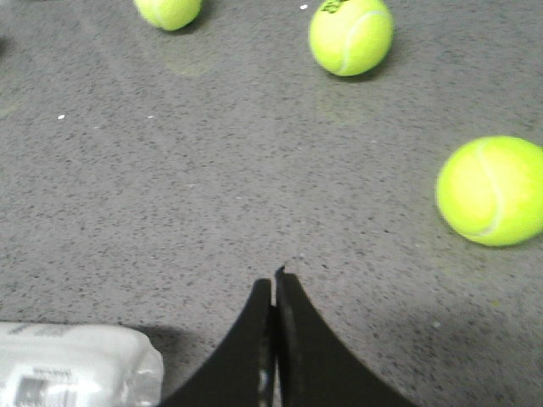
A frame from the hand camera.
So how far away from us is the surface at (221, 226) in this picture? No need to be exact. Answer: 12 in
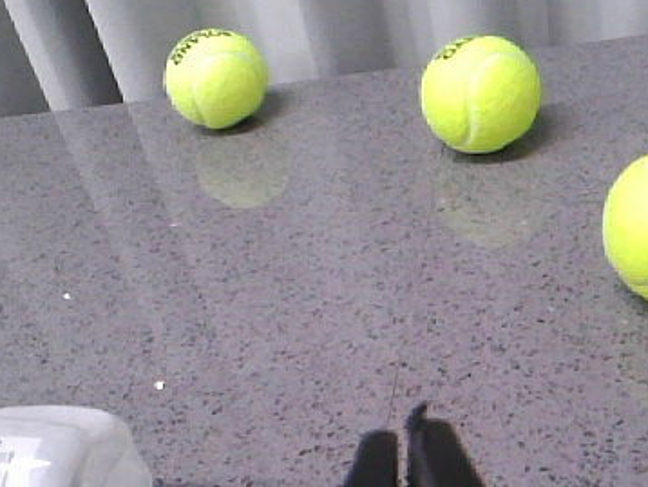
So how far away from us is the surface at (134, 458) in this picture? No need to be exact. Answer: 12 in
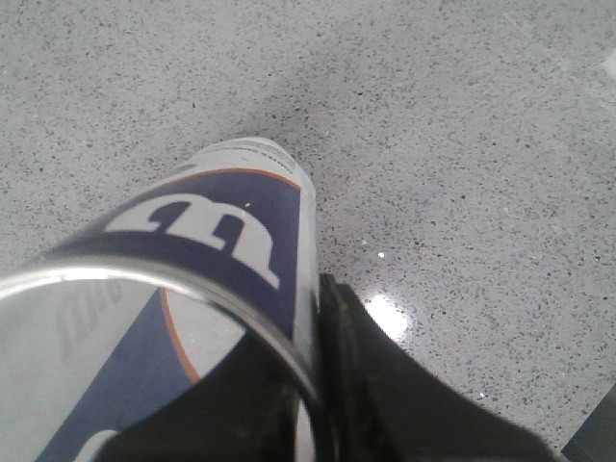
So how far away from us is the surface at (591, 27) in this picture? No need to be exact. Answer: 13 in
